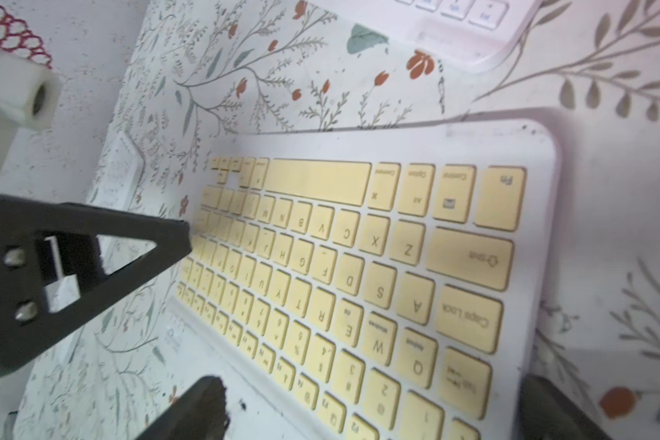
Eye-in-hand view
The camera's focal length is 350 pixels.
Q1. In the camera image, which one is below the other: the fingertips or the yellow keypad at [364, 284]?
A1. The fingertips.

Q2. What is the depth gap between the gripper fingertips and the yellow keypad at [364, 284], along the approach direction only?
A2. 5.1 cm.

